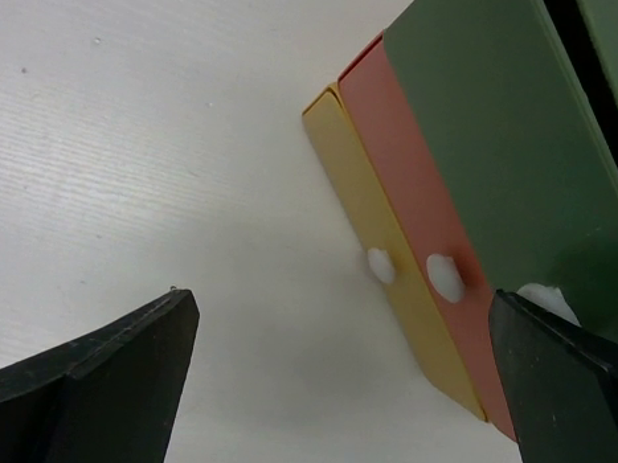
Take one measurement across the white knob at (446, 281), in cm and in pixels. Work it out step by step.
Actual span ~ 2.2 cm
Edge pixels: (433, 254), (457, 302)
Apparent span = sqrt((457 - 433)**2 + (302 - 254)**2) = 54 px
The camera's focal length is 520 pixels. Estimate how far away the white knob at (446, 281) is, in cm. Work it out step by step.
Distance from the camera = focal length * actual span / apparent span = 520 * 2.2 / 54 = 21.2 cm
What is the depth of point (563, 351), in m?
0.097
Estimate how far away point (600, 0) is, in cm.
10.5
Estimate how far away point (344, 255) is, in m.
0.317
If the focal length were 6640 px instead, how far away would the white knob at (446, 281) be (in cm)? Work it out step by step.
Distance from the camera = focal length * actual span / apparent span = 6640 * 2.2 / 54 = 270.5 cm
